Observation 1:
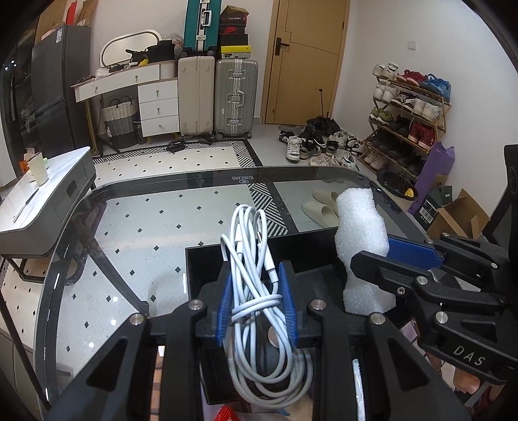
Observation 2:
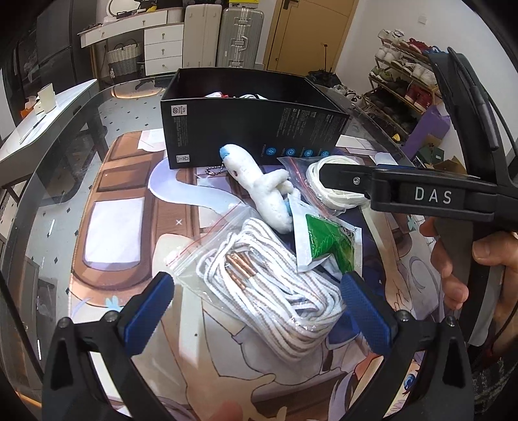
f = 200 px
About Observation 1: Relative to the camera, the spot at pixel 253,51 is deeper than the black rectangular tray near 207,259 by 1.4 meters.
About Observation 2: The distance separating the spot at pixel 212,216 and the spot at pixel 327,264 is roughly 0.1 meters.
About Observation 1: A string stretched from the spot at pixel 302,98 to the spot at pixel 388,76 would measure 1.1 meters.
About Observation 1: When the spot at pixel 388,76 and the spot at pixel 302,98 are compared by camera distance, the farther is the spot at pixel 302,98.
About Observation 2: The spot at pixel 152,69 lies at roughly 1.2 meters from the camera.
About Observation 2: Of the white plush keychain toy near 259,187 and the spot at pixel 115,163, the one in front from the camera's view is the white plush keychain toy near 259,187.
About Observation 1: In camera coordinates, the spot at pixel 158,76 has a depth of 1.1 meters.
